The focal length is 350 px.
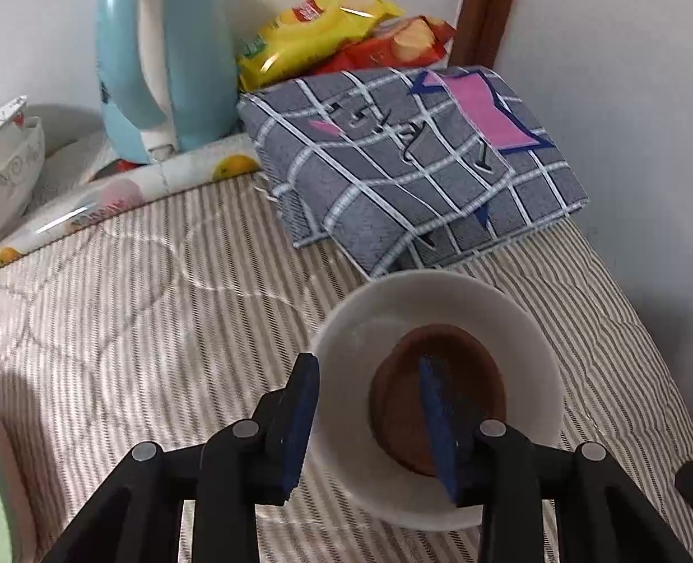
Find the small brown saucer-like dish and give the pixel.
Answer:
(401, 391)

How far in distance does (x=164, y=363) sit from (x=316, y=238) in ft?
0.44

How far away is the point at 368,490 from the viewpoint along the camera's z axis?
0.388 ft

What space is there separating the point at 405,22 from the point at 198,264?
0.979 feet

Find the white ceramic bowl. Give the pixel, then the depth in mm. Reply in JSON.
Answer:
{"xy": [351, 368], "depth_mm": 157}

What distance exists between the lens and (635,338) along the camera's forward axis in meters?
0.22

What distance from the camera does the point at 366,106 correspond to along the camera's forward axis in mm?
248

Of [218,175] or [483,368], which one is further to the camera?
[218,175]

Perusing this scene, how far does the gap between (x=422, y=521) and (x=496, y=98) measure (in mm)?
337

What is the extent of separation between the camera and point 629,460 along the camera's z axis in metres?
0.16

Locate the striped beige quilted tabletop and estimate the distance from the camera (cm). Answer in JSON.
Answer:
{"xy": [160, 313], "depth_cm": 21.0}

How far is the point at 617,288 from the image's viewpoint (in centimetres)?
25.1

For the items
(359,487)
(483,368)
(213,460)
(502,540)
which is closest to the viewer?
(502,540)

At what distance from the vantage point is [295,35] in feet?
0.93

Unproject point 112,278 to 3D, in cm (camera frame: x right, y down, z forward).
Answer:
(-17.9, -0.2, 22.0)

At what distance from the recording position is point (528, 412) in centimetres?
14.5

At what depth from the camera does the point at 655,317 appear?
308mm

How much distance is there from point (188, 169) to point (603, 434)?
0.38 m

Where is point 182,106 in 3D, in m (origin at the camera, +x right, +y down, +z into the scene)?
(-0.142, -0.147, 0.242)

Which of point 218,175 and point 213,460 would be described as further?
point 218,175
